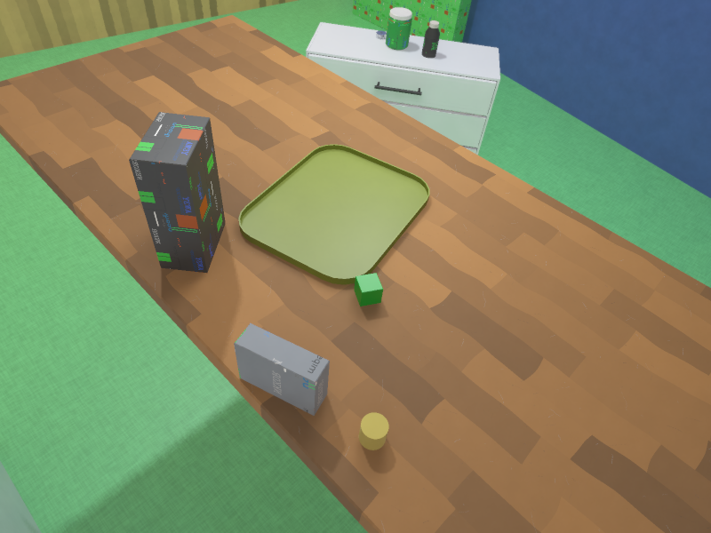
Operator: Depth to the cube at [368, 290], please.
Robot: Looks like 0.62 m.
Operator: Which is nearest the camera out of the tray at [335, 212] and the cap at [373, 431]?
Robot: The cap.
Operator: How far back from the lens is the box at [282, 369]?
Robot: Its depth is about 0.50 m.
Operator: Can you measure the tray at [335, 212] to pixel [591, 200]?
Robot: Around 1.96 m, point to point.
